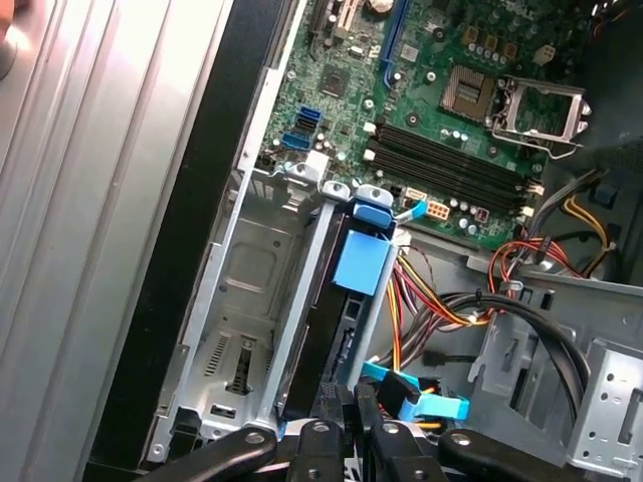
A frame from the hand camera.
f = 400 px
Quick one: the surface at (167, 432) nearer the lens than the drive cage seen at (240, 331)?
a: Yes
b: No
a
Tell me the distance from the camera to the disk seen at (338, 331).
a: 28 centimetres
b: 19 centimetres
b
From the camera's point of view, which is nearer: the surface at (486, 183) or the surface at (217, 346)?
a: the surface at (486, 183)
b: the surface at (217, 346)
b
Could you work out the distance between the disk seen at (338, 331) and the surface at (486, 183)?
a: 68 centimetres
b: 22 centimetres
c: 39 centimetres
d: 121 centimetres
b
